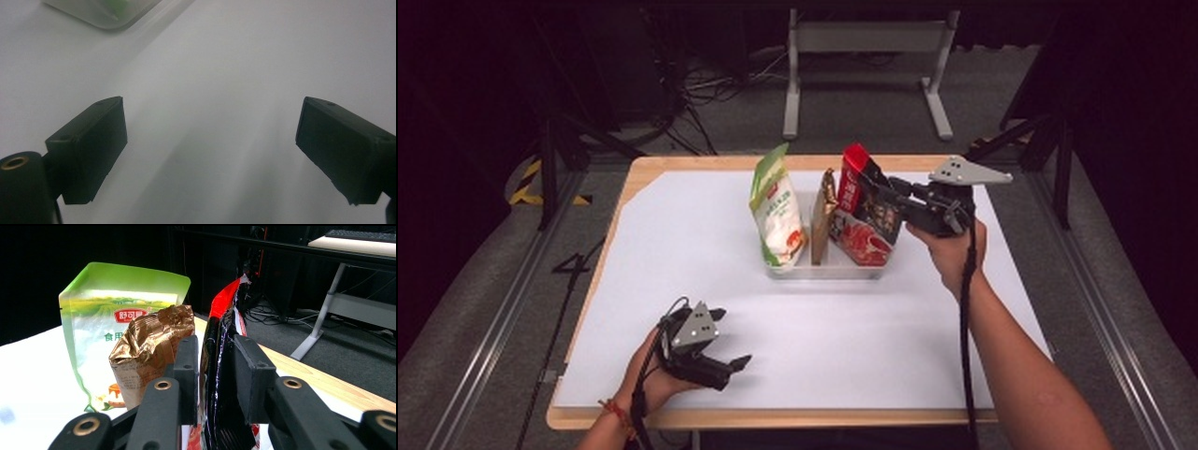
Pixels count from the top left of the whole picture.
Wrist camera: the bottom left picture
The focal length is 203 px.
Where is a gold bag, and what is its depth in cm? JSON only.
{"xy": [152, 349], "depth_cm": 17.1}
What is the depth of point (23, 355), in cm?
40.7
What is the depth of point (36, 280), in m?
0.994
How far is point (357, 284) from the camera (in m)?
1.473
